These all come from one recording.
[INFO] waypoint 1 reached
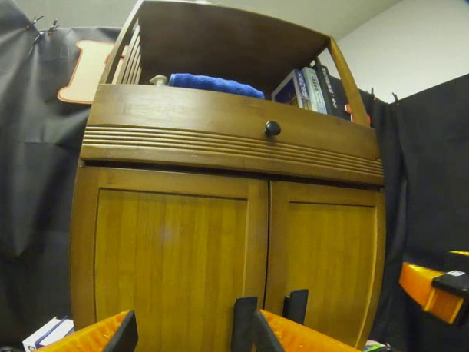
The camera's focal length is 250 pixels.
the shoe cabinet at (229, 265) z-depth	30.8 cm
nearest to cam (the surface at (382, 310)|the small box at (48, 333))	The small box at (48, 333)
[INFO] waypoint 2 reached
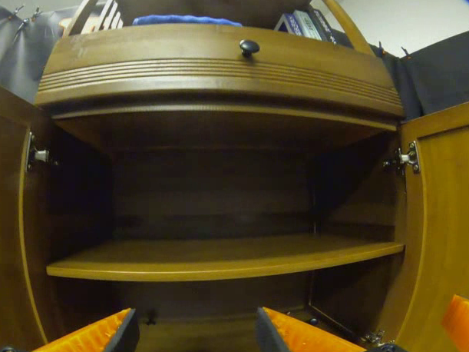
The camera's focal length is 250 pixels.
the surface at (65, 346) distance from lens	6.8 cm
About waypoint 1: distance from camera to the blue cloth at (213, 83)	40.2 cm
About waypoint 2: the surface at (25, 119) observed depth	18.9 cm
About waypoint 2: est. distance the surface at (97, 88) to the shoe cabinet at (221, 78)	14.4 cm
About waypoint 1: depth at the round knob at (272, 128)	35.8 cm
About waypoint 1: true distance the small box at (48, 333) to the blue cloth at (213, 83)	58.2 cm
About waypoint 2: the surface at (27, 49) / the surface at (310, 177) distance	102.7 cm
